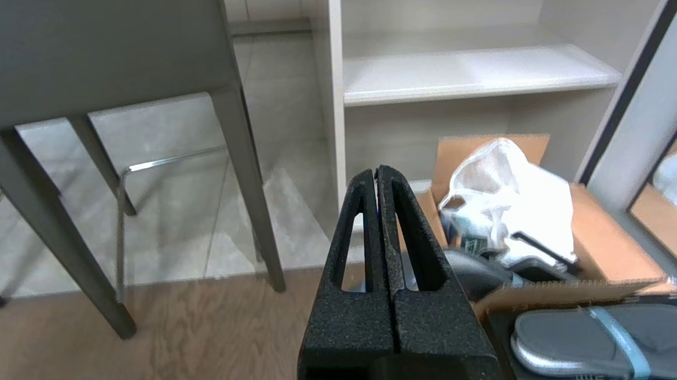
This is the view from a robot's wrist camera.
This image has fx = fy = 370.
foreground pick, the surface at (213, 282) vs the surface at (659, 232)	The surface at (659, 232)
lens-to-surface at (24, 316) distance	34 inches
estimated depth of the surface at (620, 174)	30 inches
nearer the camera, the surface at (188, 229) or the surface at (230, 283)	The surface at (230, 283)
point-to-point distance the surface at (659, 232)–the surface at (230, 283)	36 inches
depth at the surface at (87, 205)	46 inches
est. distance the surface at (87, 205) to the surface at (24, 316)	15 inches
